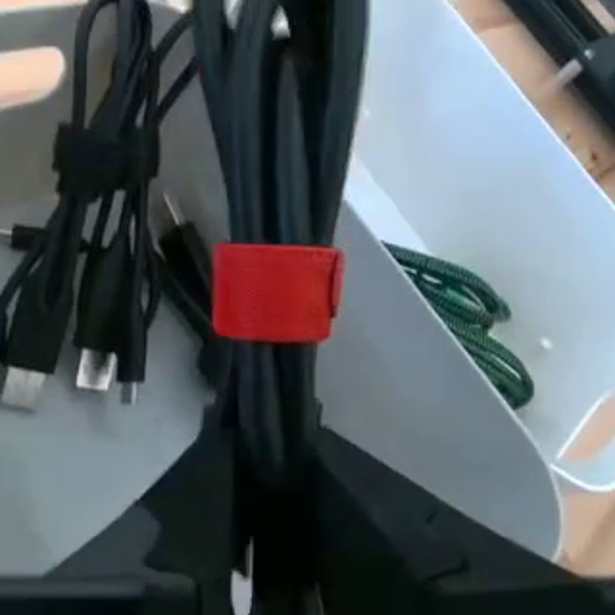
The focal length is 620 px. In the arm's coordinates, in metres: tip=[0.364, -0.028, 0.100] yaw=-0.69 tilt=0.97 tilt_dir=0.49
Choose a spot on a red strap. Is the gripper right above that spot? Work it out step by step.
Red strap: pixel (273, 293)
Spot straight below the gripper: (87, 561)
Offset right in the picture ≈ -0.019 m, ignoring height (the point only appears right of the landing spot because of the viewpoint)
Offset up in the picture ≈ 0.010 m
Picture right, in the arm's axes = (cos(yaw), sin(yaw)) = (cos(-0.69), sin(-0.69)) = (0.771, -0.637)
Picture up, in the arm's axes = (-sin(yaw), cos(yaw)) = (0.637, 0.771)
Move = offset right · picture right + offset up · picture up = -0.019 · (0.771, -0.637) + 0.010 · (0.637, 0.771) = (-0.008, 0.020) m
Target = tip + move = (0.364, -0.028) + (-0.008, 0.020) = (0.356, -0.008) m
Length of the move = √((-0.008)² + 0.020²) = 0.022 m
Lined up (within 0.02 m)? 0.022 ≥ 0.02, so no
